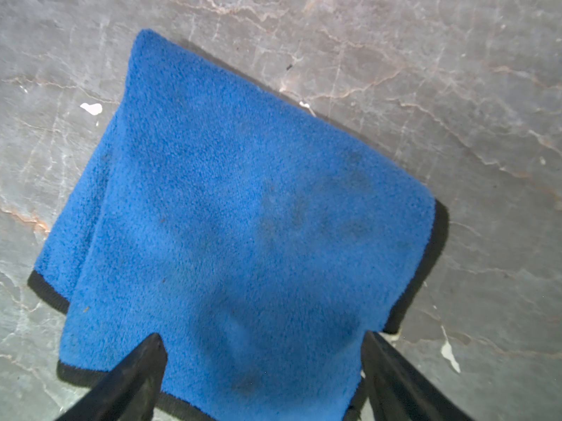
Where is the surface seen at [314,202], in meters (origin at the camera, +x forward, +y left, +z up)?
(0.115, -0.016, 0.003)

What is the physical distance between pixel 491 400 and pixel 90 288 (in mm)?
211

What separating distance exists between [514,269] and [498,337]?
1.30 inches

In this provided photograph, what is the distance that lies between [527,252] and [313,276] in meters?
0.108

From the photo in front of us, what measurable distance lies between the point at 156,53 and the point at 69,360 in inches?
6.03

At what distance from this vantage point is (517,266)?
127 millimetres

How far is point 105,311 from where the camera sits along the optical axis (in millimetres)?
113

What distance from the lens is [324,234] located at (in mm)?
116

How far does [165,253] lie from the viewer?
112 millimetres

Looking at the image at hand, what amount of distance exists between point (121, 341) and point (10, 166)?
0.109m

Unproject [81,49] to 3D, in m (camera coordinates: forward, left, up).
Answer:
(0.119, 0.108, 0.081)

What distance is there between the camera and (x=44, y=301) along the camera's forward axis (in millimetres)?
119

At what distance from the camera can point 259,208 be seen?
11.5 cm

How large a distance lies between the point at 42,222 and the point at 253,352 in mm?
131

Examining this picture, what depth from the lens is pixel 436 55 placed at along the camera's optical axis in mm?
124

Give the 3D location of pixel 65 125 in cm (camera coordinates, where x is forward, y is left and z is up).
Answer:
(11.9, 11.7, 4.3)

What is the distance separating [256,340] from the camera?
11.6cm

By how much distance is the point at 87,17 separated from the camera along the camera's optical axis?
0.119 metres
